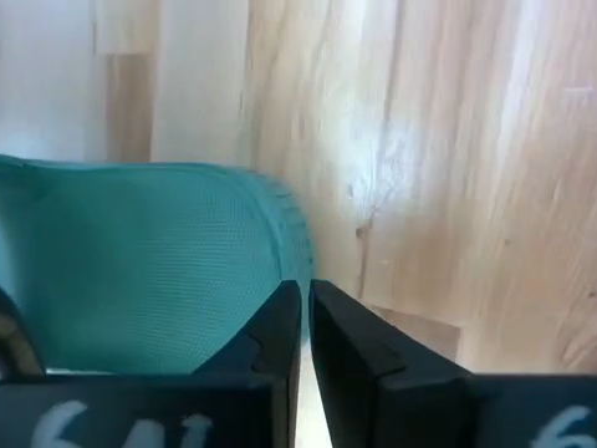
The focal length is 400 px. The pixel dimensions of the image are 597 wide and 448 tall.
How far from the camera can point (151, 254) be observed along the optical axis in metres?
0.141

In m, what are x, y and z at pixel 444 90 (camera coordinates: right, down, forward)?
(0.043, -0.040, 0.123)

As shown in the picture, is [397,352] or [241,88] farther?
[241,88]

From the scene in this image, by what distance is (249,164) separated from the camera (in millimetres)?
152

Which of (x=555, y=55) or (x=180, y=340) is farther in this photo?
(x=180, y=340)

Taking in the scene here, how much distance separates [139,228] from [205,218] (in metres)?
0.028

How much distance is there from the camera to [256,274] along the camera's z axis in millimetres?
128

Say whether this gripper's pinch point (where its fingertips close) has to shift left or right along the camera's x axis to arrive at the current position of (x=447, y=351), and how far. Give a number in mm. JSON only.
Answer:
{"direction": "right", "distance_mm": 44}

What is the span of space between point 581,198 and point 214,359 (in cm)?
10.5

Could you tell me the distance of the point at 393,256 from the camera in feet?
0.436

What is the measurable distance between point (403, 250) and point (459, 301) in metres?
0.022

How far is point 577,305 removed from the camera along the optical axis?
4.49 inches

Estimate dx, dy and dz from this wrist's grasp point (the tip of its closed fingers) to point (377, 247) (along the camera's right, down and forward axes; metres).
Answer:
(0.024, -0.012, 0.025)

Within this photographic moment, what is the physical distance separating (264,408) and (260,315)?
4.7cm

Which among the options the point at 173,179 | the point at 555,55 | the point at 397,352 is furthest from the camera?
the point at 173,179

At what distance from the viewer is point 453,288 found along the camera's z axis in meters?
0.126

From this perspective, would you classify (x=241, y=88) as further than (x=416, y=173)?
Yes

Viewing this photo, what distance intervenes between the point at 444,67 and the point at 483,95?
0.045ft

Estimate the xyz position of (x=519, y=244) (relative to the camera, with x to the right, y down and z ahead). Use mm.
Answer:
(62, 6, 119)

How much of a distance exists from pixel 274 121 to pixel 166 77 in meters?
0.055

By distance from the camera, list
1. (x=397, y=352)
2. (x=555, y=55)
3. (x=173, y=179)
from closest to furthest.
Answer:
(x=397, y=352), (x=555, y=55), (x=173, y=179)

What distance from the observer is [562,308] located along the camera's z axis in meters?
0.116

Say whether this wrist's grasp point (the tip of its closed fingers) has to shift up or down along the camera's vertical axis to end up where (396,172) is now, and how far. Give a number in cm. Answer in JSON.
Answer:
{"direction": "up", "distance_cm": 3.6}

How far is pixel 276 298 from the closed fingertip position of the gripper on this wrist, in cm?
2.1

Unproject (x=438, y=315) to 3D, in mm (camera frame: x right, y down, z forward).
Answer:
(43, 29, 129)

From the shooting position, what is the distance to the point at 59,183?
14.9 centimetres

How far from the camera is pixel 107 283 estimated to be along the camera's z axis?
0.489 feet
